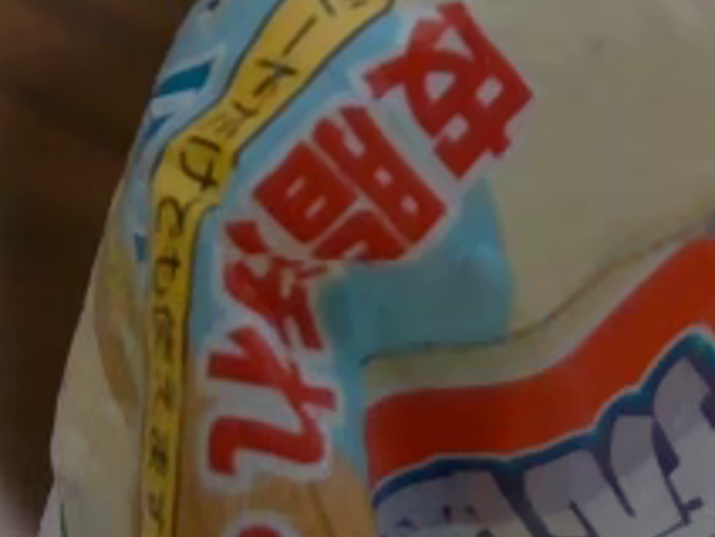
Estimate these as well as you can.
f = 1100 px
(1) Give the 3D distance separating point (28,302) and point (129,99). Tell me briefly.
Solution: About 3.6 cm, straight-line.
(2) Could you work out the distance between point (5,285) and point (15,359)? Tell me briefly.
Solution: Close to 1.2 cm.
(3) From where this photo was taken, how far away is point (5,285)? Tell me briefly.
Solution: Roughly 16.9 cm from the viewpoint.
(4) Can you measure point (99,143) to point (21,417)? Tell me briefly.
Solution: About 4.5 cm.
(5) Determine whether point (28,302) is positioned at a distance of less than 40 cm from the camera. (Y/N)
Solution: Y.
(6) Find the depth of point (15,359). Tell me briefly.
Solution: About 16.9 cm.
